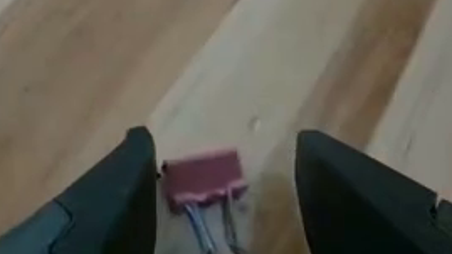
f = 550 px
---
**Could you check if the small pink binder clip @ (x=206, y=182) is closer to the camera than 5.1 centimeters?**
Nope.

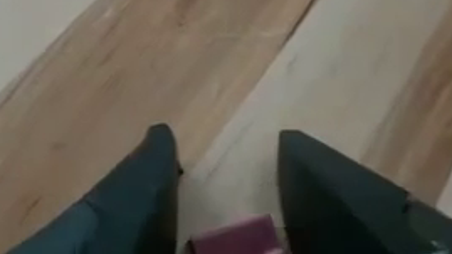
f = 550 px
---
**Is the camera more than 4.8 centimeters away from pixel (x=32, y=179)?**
Yep.

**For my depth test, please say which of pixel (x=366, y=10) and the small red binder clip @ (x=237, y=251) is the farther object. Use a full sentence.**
Of the pair pixel (x=366, y=10) and the small red binder clip @ (x=237, y=251), the one farther out is pixel (x=366, y=10).

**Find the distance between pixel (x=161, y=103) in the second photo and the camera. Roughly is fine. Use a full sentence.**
The camera is separated from pixel (x=161, y=103) in the second photo by 12 centimeters.

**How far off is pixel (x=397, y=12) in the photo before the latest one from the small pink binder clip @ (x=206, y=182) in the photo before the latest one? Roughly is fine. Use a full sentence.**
Between the small pink binder clip @ (x=206, y=182) in the photo before the latest one and pixel (x=397, y=12) in the photo before the latest one, the distance is 7 centimeters.

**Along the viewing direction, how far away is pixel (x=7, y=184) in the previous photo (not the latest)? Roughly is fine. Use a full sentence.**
Along the camera's viewing axis, pixel (x=7, y=184) in the previous photo (not the latest) is 11 centimeters out.

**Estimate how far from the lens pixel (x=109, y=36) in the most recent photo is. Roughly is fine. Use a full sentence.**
Pixel (x=109, y=36) in the most recent photo lies at roughly 13 centimeters from the camera.

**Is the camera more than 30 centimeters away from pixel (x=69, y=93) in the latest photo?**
Nope.

